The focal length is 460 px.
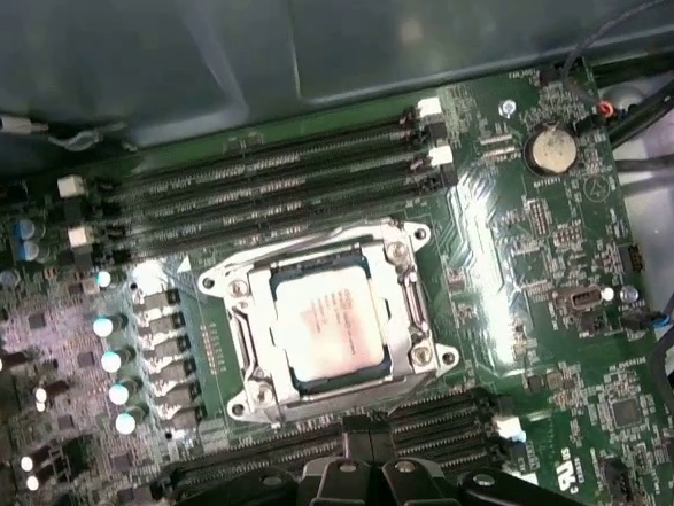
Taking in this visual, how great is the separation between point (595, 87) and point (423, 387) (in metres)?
0.157

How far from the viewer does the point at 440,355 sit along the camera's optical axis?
7.84 inches

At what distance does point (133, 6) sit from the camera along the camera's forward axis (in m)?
0.108

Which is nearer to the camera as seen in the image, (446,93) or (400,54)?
(400,54)

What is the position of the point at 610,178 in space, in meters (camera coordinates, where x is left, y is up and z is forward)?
(-0.125, 0.034, 0.206)

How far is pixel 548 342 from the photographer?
20.3 centimetres

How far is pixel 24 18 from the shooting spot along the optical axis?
0.346 feet

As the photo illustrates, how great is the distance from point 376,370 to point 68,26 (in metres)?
0.158

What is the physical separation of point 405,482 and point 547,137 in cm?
16.1

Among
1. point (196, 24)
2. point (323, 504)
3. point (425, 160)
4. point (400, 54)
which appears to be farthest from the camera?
point (425, 160)

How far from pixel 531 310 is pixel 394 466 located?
4.67 inches

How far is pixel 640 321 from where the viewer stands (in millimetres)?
194

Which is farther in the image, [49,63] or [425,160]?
[425,160]

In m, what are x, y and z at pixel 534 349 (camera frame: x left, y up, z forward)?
(-0.088, -0.043, 0.202)

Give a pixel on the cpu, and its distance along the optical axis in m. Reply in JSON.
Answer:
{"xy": [325, 321], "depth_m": 0.191}

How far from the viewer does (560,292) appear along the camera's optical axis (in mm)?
204

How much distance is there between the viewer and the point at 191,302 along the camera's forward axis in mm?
197

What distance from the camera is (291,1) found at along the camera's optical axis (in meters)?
0.119

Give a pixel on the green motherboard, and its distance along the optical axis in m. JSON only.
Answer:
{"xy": [526, 264], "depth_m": 0.203}
